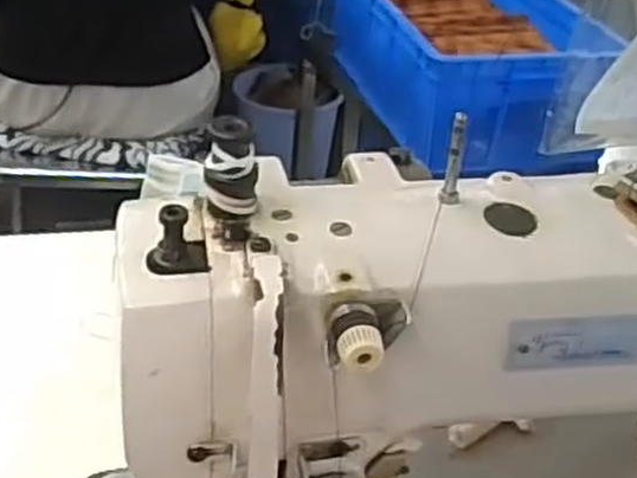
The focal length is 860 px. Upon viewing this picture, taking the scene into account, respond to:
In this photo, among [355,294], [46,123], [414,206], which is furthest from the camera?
[46,123]

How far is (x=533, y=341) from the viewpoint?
33.1 centimetres

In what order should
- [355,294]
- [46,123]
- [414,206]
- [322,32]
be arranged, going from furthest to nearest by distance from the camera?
[322,32]
[46,123]
[414,206]
[355,294]

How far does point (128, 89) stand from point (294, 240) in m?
1.118

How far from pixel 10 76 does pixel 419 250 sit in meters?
1.154

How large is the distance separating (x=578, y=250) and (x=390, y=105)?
113.4cm

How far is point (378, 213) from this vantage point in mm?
338

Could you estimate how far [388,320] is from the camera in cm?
30.9

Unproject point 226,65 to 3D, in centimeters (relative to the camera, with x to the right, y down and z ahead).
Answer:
(-17.5, -33.5, 166.6)

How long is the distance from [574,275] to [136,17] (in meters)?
1.116

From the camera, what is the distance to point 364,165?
38.5 centimetres

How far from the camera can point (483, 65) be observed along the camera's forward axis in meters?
1.264

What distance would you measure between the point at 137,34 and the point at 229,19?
1.200 ft

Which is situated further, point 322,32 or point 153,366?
point 322,32

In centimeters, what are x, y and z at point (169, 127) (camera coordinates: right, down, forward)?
(-24.2, -18.6, 144.3)

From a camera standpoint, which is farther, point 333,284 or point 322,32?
point 322,32

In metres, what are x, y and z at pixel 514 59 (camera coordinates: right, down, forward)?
(0.295, -0.270, 1.263)

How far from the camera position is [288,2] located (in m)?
2.082

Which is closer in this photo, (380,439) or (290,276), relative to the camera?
(290,276)

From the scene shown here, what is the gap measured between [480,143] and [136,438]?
1107mm

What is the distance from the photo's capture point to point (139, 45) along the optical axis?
4.392 feet

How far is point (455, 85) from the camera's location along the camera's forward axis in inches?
50.59

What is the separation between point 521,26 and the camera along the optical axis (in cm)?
150.6
